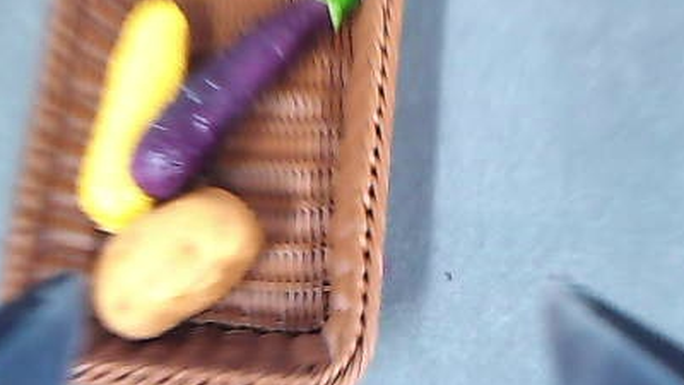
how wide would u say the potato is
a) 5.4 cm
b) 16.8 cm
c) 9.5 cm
a
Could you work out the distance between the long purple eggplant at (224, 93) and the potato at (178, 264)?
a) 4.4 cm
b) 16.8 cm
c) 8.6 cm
c
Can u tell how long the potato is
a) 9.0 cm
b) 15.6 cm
a
